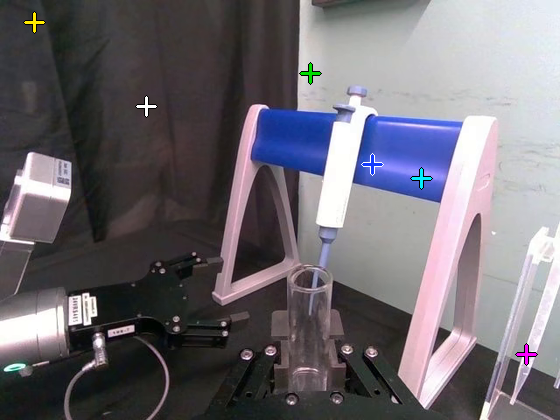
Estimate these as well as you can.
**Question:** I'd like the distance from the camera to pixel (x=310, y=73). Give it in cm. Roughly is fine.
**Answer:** 83 centimeters.

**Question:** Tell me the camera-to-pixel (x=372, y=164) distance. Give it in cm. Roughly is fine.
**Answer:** 34 centimeters.

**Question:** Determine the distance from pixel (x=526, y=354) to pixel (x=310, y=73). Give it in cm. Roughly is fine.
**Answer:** 72 centimeters.

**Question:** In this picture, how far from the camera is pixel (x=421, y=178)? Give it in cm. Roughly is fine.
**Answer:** 30 centimeters.

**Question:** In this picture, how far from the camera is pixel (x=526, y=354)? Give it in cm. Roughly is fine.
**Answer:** 29 centimeters.

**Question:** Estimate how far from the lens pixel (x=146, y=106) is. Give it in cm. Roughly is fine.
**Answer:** 69 centimeters.

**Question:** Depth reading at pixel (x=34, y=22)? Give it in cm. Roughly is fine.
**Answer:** 52 centimeters.

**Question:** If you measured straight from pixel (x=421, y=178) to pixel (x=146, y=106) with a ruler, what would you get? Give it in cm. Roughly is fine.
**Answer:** 58 centimeters.

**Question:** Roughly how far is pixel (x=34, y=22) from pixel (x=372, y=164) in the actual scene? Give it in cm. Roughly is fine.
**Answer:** 56 centimeters.

